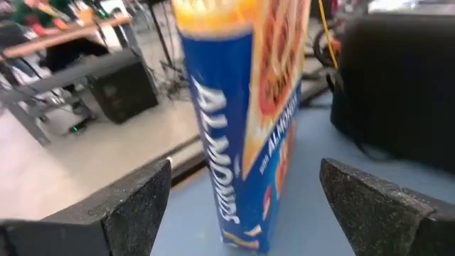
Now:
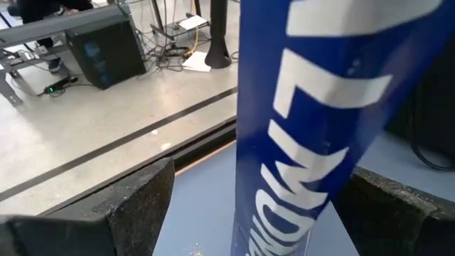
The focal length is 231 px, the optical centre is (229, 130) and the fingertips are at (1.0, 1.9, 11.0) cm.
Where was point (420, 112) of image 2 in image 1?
[357, 118]
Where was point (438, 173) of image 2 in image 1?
[378, 165]
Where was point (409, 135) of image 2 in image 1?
[351, 133]
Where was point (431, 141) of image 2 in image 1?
[370, 140]
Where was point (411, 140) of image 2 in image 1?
[353, 137]
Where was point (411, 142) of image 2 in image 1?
[354, 139]
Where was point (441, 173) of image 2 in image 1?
[380, 165]
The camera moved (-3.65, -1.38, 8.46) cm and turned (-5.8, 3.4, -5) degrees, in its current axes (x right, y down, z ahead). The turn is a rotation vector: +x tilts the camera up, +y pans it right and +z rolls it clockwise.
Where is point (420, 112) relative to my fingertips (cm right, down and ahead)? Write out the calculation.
In image 1: (357, 118)
Lens distortion: small
Without the rotation = (357, 118) rotated by (5.8, -3.4, 5) degrees = (342, 106)
Disparity in x = 342 - 420 = -78 px
Pixels from centre = 342 - 229 = 113 px
Depth = (focal length * move right - pixels from centre * move ahead) / disparity = (231 * (-3.65) - 113 * 8.46) / (-78) = (-843.15 - 955.98) / (-78) = -1799.13 / (-78) = 23.1 cm
Right of the camera ≈ 19.4 cm
Down from the camera ≈ -1.8 cm
Offset = (right, down, depth) - fingertips = (19.4, -1.8, 23.1) - (1.0, 1.9, 11.0) = (18.4, -3.7, 12.1) cm
Is that point where the fingertips would close? no
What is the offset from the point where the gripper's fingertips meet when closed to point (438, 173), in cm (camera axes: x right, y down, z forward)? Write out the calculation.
In image 1: (378, 165)
Lens distortion: small
Without the rotation = (378, 165) rotated by (5.8, -3.4, 5) degrees = (355, 152)
Disparity in x = 355 - 438 = -83 px
Pixels from centre = 355 - 229 = 126 px
Depth = (focal length * move right - pixels from centre * move ahead) / disparity = (231 * (-3.65) - 126 * 8.46) / (-83) = (-843.15 - 1065.96) / (-83) = -1909.11 / (-83) = 23.0 cm
Right of the camera ≈ 21.1 cm
Down from the camera ≈ 4.4 cm
Offset = (right, down, depth) - fingertips = (21.1, 4.4, 23.0) - (1.0, 1.9, 11.0) = (20.1, 2.5, 12.0) cm
Is that point where the fingertips would close? no
